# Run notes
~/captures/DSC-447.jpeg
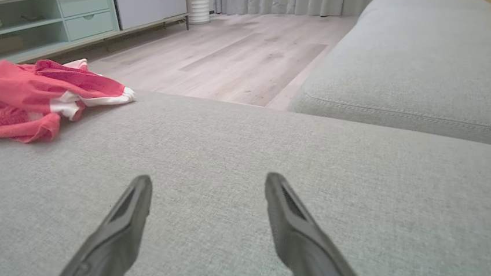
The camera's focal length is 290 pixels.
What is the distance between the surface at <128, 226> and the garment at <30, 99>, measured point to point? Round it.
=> 33 cm
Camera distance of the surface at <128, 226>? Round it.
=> 8 cm
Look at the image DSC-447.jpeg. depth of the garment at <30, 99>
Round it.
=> 31 cm
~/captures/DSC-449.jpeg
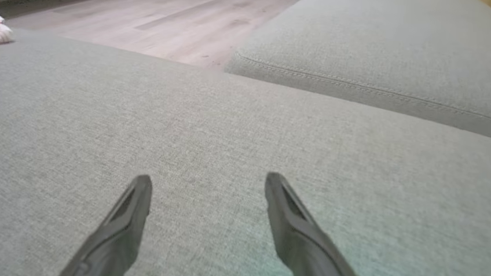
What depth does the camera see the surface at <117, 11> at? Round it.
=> 192 cm
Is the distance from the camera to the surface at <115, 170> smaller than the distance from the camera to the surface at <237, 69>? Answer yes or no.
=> Yes
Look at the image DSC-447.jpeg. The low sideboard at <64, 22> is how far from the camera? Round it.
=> 181 cm
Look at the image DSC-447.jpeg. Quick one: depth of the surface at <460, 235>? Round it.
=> 20 cm
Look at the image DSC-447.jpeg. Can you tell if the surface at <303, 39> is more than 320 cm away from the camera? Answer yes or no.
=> No
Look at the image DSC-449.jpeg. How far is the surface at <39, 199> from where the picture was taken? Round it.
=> 12 cm
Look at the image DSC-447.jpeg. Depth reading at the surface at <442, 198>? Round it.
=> 23 cm
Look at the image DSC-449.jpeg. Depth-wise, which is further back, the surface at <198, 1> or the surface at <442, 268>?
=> The surface at <198, 1>
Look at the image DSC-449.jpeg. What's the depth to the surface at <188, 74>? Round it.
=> 27 cm
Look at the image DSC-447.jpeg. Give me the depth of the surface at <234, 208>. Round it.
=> 21 cm
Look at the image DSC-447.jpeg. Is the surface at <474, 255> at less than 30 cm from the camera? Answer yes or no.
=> Yes
